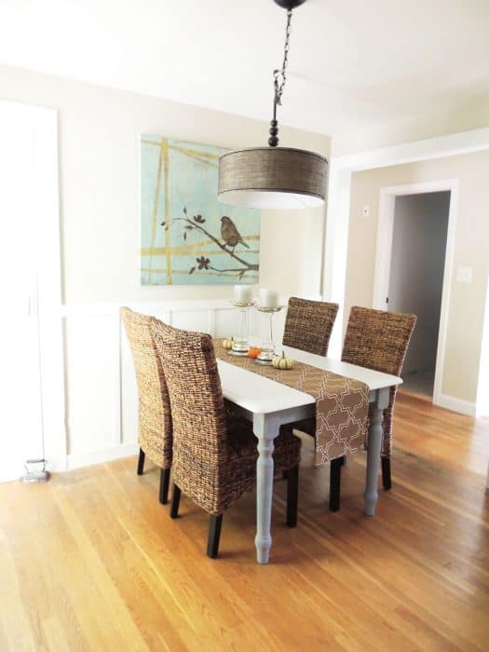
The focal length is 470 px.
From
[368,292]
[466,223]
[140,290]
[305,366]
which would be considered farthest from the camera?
[368,292]

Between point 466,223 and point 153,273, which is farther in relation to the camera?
point 466,223

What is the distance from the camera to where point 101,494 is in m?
2.62

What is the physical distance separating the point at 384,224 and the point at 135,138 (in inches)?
110

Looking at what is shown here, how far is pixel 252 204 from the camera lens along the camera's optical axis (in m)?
2.47

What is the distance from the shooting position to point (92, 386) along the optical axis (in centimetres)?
295

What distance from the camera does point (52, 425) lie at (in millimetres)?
2836

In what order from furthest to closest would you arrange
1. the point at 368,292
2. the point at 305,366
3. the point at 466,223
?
the point at 368,292 → the point at 466,223 → the point at 305,366

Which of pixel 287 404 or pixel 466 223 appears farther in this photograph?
pixel 466 223

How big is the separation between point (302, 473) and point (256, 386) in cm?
109

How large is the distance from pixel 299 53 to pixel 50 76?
1.38 meters

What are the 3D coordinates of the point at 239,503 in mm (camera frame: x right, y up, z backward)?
(-25, -965, -2533)

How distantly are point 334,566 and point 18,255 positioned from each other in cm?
231

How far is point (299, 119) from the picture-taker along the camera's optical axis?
3420mm

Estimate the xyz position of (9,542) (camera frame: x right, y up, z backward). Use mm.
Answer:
(-1085, -1001, -2152)

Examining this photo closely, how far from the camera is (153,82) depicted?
2738 mm

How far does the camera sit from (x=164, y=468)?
8.06 ft

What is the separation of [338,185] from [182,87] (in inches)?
64.3

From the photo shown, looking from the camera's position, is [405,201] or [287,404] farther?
[405,201]

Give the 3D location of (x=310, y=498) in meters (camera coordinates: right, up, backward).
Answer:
(0.37, -0.98, -2.63)

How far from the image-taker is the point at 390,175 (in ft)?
15.2

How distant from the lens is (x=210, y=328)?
3.41 metres

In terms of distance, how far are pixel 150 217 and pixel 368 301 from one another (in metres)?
2.73
